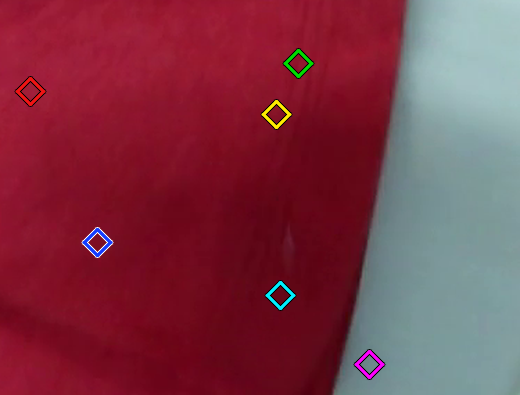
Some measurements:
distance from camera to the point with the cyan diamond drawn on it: 13 centimetres
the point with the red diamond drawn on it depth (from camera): 15 centimetres
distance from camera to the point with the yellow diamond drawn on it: 14 centimetres
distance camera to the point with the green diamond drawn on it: 14 centimetres
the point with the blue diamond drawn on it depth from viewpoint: 14 centimetres
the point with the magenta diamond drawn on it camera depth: 13 centimetres
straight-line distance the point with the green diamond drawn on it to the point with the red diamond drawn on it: 7 centimetres
